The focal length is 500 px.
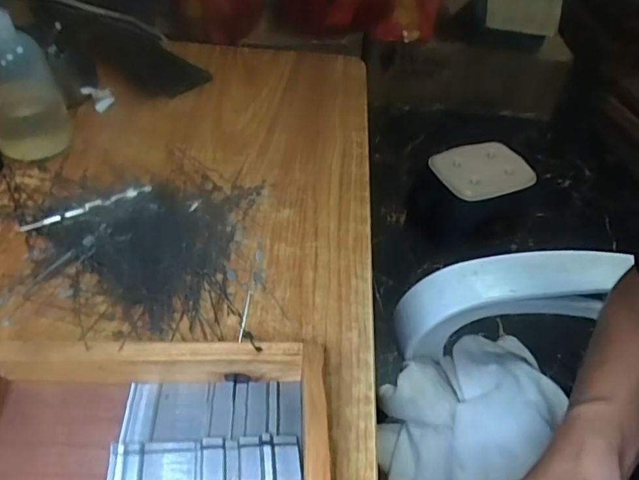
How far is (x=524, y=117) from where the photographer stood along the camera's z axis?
2.01 m

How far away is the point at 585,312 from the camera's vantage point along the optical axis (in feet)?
1.78

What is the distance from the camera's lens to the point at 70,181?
0.43 m

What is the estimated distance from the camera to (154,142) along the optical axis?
1.585 ft

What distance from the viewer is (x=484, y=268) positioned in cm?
51.0

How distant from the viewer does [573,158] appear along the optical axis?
71.87 inches

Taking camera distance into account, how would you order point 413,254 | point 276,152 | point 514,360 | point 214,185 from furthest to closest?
1. point 413,254
2. point 514,360
3. point 276,152
4. point 214,185

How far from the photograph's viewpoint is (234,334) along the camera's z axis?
1.117 ft

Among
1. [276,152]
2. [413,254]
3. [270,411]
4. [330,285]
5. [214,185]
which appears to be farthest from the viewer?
[413,254]

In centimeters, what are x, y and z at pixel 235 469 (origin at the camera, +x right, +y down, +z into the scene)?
(-4.5, 12.3, 26.8)

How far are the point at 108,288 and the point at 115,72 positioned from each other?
12.50 inches

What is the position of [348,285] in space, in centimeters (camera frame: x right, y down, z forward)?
(2.2, 3.4, 37.5)

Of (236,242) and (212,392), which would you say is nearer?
(212,392)

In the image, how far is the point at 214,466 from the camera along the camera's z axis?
0.27 meters

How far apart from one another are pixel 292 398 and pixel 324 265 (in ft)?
0.38

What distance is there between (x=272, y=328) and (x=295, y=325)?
16 millimetres

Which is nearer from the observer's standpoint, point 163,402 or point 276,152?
point 163,402

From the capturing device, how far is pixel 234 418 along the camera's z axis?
290mm

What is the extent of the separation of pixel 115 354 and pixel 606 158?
191.8 cm

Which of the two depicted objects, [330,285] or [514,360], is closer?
[330,285]

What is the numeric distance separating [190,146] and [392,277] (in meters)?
0.94

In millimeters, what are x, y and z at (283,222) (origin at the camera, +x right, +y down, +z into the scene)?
(-30, -15, 418)

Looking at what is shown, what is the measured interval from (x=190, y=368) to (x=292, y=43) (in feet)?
6.38
